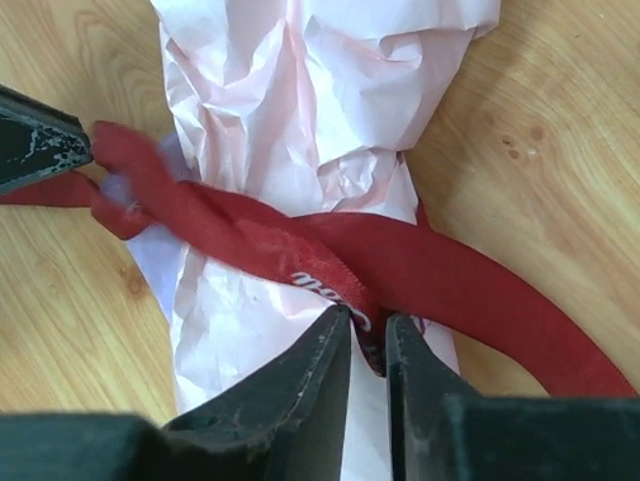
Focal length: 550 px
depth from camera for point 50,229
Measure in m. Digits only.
0.266
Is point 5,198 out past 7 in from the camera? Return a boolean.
true
